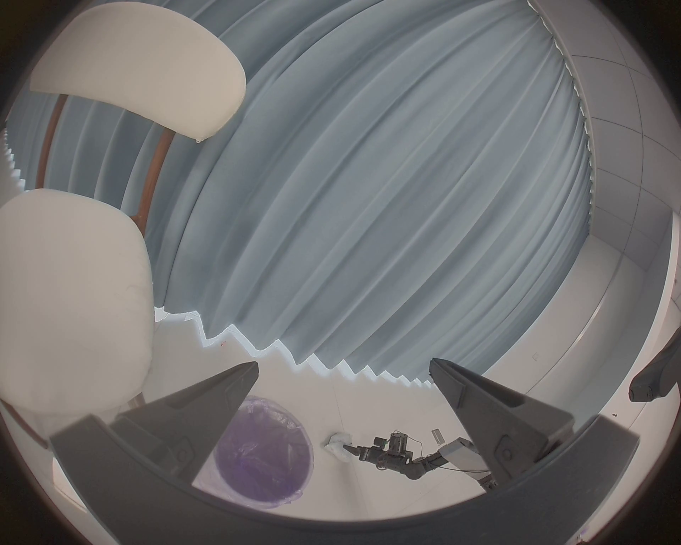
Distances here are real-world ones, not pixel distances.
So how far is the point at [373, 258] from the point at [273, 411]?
In the real scene, the point at [373, 258] and the point at [273, 411] are separated by 535 millimetres, point to point.

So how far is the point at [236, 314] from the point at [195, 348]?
In the real scene, the point at [236, 314] and the point at [195, 348] are separated by 203 millimetres, point to point.

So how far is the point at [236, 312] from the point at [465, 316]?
In the real scene, the point at [236, 312] and the point at [465, 316] are separated by 1209 millimetres, point to point.

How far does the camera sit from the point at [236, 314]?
The estimated depth of the point at [236, 314] from the camera is 656 millimetres.

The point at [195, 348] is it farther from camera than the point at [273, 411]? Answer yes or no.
yes

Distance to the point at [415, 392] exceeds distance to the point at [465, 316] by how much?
The camera's distance to the point at [415, 392] is greater than its distance to the point at [465, 316] by 214 millimetres.

